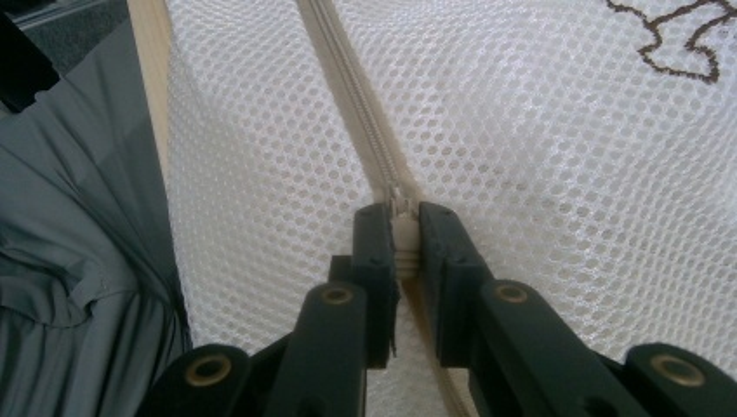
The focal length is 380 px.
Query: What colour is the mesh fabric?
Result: White
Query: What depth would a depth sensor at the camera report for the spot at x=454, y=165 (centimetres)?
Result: 10.1
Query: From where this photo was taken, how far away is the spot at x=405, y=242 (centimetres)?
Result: 9.4
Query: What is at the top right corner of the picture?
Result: It is a brown stitched outline on the mesh fabric.
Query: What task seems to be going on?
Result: The gripper seems to be opening or closing a zip on a mesh bag.
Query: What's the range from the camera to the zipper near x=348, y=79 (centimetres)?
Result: 11.9
